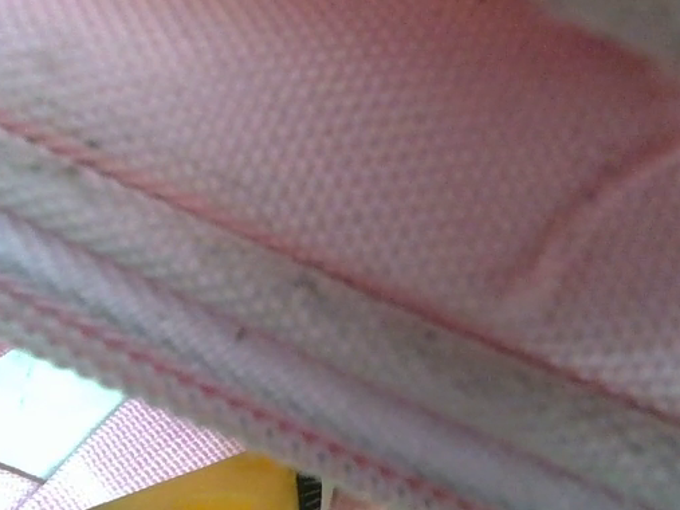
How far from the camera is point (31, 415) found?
11.7 centimetres

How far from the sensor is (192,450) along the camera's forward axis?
109 mm

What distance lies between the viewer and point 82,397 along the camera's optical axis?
0.379ft

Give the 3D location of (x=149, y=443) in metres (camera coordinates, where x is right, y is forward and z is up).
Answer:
(-0.040, 0.111, -0.039)

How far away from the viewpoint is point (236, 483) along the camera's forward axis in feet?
0.240

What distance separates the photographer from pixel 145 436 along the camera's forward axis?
0.111 meters

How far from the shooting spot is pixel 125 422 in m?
0.113

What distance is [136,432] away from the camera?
0.112 meters

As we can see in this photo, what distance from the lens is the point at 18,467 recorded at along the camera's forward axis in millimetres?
117

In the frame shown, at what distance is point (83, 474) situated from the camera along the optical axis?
113 mm
